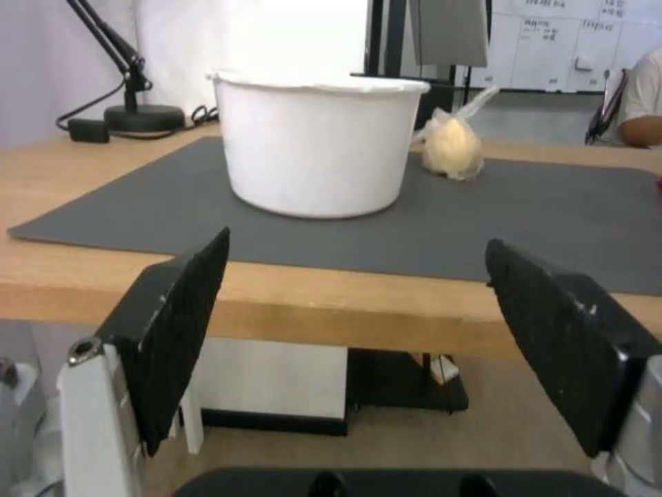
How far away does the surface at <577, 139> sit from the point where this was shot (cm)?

Around 295cm

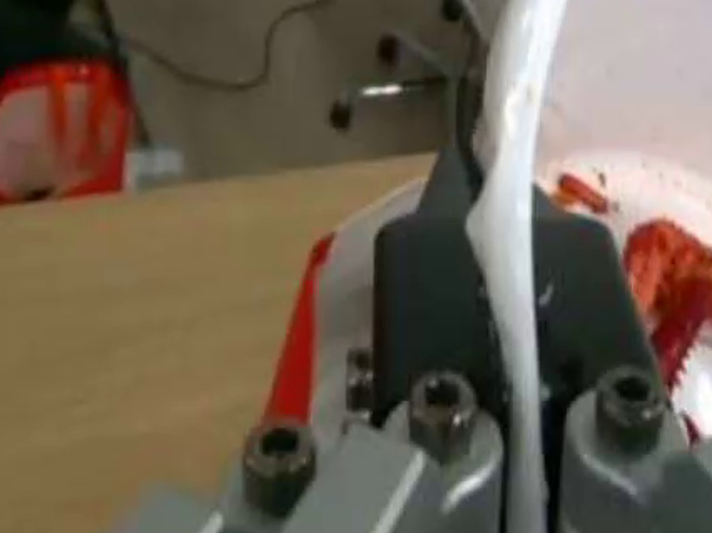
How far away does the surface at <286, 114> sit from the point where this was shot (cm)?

Around 224cm

